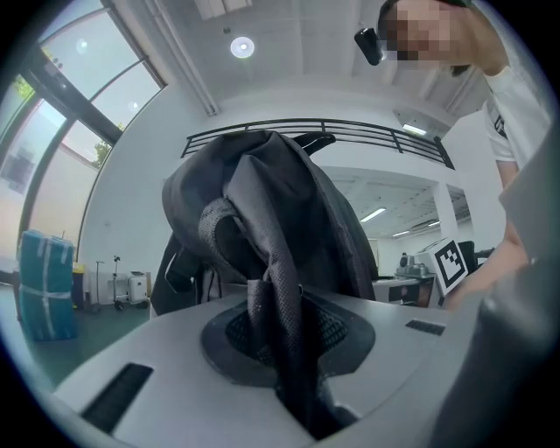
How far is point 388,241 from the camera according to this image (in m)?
5.06

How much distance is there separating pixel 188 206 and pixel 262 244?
8.4 centimetres

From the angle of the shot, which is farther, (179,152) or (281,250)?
(179,152)

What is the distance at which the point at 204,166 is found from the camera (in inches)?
4.42

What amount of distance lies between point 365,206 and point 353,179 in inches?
57.45

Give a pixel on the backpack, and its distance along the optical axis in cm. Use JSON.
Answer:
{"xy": [254, 192], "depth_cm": 10.3}

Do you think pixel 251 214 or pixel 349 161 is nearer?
pixel 251 214

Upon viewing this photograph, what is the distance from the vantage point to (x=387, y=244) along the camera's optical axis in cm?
504.5

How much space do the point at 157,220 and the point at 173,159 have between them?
4.366 feet

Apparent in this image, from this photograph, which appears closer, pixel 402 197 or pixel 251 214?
pixel 251 214

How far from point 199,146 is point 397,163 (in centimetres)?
376.1

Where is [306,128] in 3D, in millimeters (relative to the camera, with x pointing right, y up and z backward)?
(486, 1770, -2112)

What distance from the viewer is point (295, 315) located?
7.6 cm

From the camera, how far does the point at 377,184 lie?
2.26 meters

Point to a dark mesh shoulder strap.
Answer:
(288,308)

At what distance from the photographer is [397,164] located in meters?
1.58

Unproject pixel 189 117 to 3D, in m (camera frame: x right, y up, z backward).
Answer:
(-2.195, 2.559, -2.290)

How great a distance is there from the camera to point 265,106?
2523 millimetres

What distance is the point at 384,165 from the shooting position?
1.60 m
